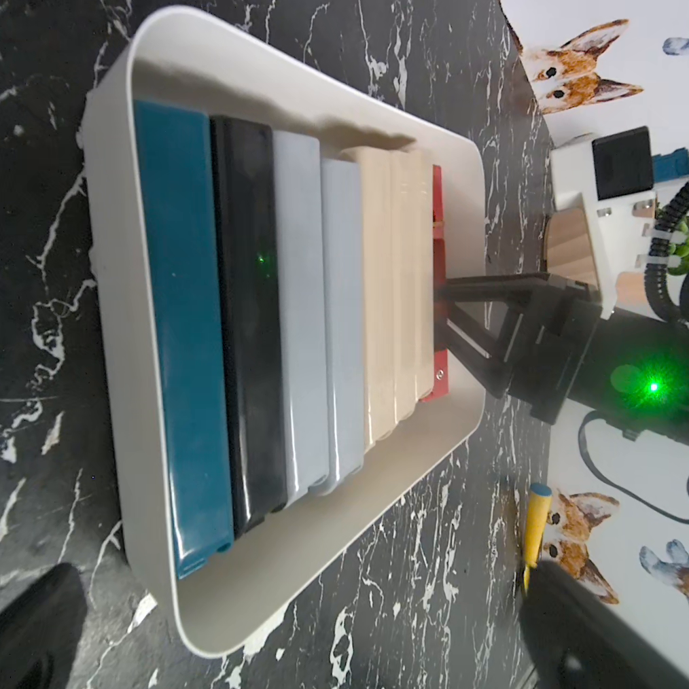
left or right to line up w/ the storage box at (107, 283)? left
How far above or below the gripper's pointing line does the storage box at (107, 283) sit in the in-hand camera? 37 millimeters up
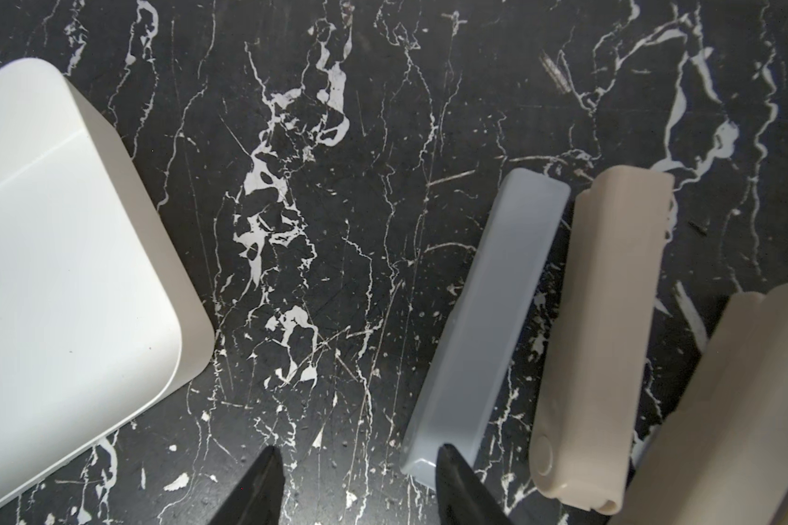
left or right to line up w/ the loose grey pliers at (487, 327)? right
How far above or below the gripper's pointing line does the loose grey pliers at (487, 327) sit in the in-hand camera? 10 millimeters up
